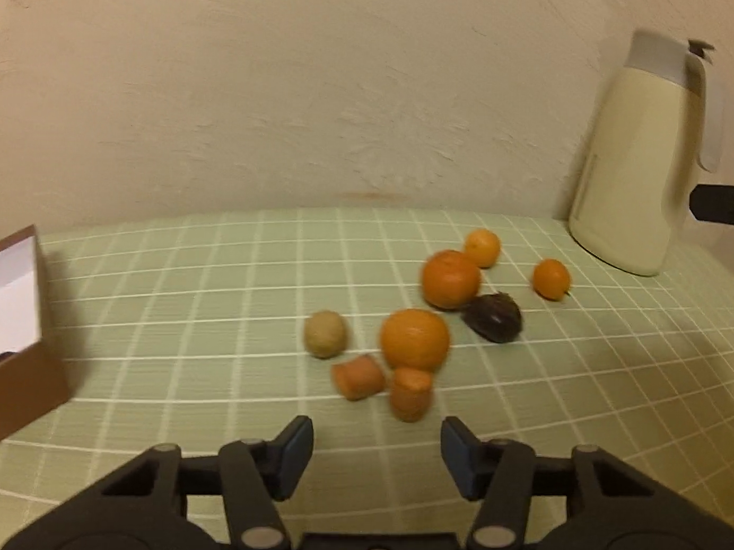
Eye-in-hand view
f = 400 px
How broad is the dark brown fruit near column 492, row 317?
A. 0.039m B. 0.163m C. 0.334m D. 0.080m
A
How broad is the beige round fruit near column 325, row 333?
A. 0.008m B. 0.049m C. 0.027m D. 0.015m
C
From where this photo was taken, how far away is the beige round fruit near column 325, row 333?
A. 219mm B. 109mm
A
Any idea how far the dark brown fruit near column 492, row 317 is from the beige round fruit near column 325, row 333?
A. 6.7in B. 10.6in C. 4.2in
C
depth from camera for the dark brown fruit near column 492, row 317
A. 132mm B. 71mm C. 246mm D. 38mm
C
